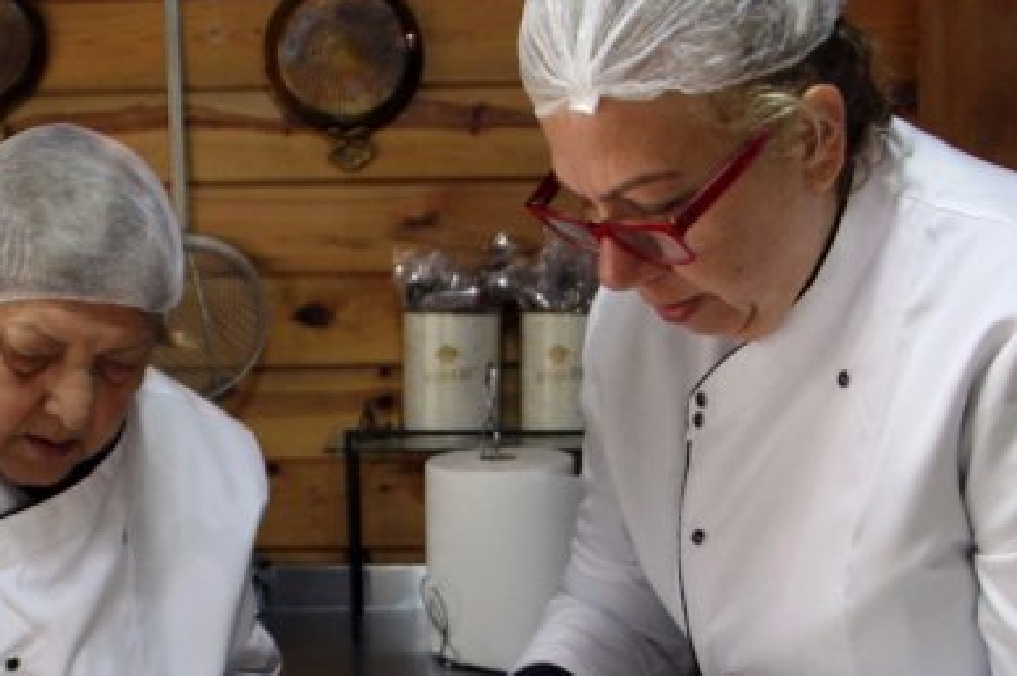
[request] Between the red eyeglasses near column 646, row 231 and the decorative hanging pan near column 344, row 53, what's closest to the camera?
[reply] the red eyeglasses
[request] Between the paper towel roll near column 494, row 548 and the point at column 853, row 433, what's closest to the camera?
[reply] the point at column 853, row 433
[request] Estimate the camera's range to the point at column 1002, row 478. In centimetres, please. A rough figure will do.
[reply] approx. 160cm
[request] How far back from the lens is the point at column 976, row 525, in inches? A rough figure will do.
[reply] approx. 64in
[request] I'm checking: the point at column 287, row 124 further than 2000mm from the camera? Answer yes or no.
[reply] yes
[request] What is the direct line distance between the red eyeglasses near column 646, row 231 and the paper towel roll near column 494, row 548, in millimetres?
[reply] approx. 1060mm
